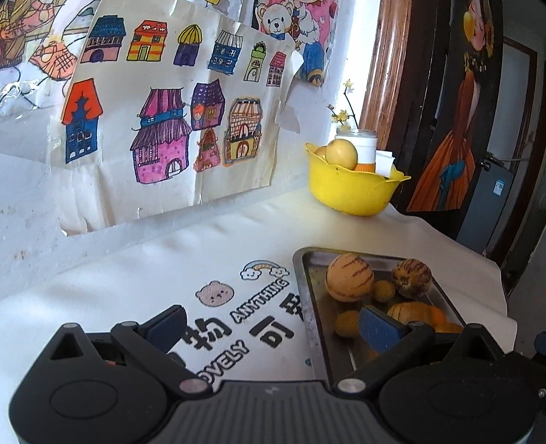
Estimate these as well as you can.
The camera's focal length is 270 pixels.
Of the two, point (461, 208) and point (493, 225), the one nearest the camera is point (461, 208).
From the look of it, point (306, 78) is 0.462 m from the camera.
From the viewpoint of this photo, point (55, 162) is 0.192 m away.
Point (260, 294) is at a depth of 0.271 m.
The segment joining point (55, 162) and point (306, 78) has a length of 0.438 m.
Looking through the camera, point (343, 336) is about 0.227 m away.
